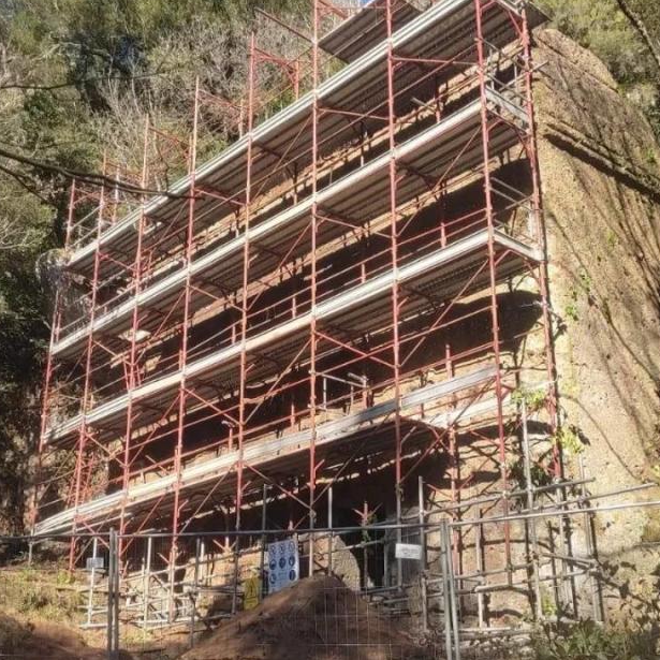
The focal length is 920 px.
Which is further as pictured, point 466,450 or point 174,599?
point 174,599

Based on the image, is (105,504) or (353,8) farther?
(353,8)

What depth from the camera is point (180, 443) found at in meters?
15.8

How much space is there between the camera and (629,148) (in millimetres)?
16445

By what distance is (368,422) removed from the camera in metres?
13.3

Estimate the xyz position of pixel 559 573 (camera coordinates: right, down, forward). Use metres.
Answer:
(2.71, 2.87, 10.52)

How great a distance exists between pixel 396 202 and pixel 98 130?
1381 centimetres

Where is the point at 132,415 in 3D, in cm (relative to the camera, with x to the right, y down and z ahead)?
(-401, 177, 1904)

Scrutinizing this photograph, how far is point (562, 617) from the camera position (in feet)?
15.2

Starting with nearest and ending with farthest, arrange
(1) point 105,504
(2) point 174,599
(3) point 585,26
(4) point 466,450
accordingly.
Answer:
1. (4) point 466,450
2. (2) point 174,599
3. (1) point 105,504
4. (3) point 585,26

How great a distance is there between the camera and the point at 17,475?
2279 centimetres

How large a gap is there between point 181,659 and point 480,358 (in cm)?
646

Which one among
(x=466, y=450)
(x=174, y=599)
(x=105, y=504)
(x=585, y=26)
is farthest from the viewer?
(x=585, y=26)

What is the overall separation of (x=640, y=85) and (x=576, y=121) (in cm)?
670

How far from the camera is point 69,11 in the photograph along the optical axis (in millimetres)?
27998

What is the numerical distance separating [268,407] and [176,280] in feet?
10.6

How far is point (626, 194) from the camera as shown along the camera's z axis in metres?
16.0

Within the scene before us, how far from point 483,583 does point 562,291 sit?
14.1 feet

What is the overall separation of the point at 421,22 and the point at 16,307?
13204 millimetres

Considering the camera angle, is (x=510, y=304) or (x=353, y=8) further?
(x=353, y=8)

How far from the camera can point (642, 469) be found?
12710mm

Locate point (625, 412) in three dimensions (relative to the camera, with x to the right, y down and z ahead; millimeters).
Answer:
(4308, 1202, 13079)

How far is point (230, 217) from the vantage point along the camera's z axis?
20.0 meters
